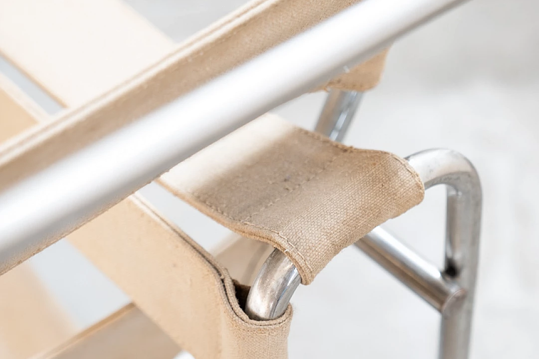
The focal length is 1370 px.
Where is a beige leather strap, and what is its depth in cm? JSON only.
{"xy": [295, 190], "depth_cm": 84.7}
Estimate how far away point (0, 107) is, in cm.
105.5
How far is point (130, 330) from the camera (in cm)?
100.4
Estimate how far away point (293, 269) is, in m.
0.82
